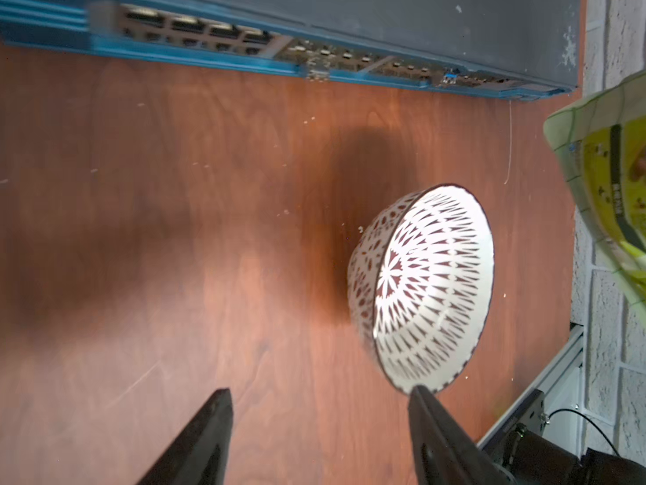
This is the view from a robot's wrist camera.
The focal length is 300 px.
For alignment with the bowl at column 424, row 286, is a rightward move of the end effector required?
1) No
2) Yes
2
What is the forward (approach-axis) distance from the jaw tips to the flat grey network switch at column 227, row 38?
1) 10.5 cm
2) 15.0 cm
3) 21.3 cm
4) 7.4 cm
4
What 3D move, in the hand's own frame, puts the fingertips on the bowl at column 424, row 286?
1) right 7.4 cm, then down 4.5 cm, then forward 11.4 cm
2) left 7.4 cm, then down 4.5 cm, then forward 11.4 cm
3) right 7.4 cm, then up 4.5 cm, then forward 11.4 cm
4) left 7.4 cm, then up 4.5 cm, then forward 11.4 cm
1
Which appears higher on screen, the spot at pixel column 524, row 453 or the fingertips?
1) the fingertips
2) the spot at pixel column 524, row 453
1
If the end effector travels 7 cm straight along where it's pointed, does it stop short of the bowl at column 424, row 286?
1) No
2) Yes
2
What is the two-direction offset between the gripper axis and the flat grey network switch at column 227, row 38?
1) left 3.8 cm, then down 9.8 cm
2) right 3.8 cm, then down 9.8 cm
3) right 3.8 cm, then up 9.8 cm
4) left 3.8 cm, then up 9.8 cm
4
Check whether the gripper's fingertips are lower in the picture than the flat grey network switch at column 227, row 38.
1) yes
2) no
1
